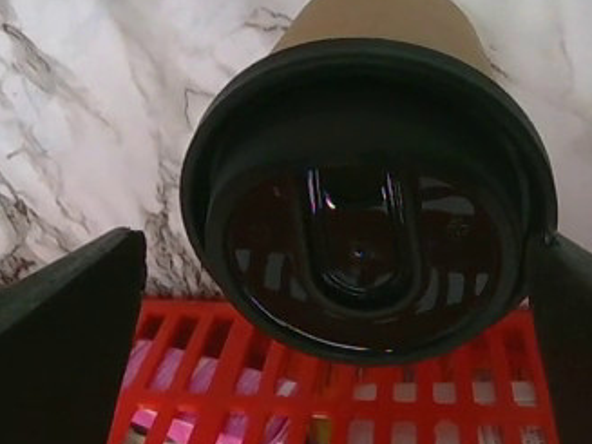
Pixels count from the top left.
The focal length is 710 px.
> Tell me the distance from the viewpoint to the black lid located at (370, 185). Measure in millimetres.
150 mm
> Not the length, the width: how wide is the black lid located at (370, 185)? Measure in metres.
0.079 m
